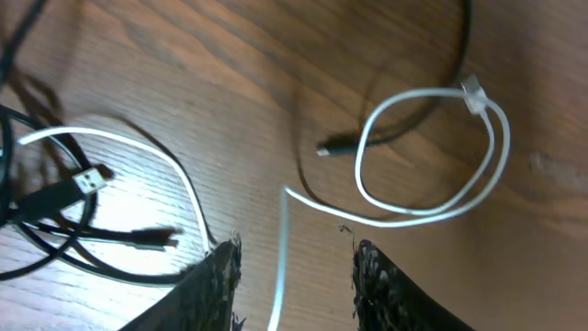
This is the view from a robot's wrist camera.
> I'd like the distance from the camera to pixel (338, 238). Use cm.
22.3 cm
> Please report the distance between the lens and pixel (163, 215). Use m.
0.193 m
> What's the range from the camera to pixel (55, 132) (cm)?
15.2 cm
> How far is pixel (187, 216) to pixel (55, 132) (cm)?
8.6 cm
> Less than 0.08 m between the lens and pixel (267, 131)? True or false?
False
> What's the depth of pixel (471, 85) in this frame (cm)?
21.8 cm
